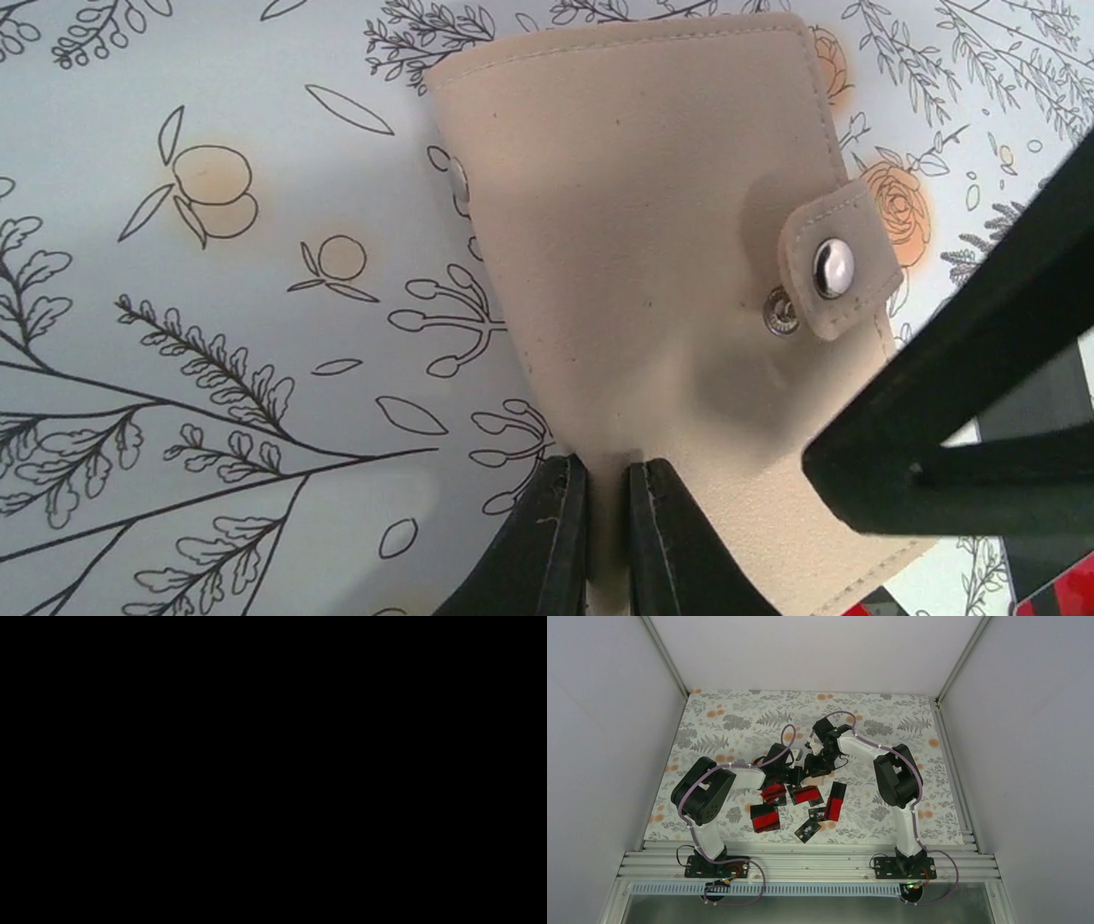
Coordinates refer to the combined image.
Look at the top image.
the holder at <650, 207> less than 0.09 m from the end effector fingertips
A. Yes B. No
A

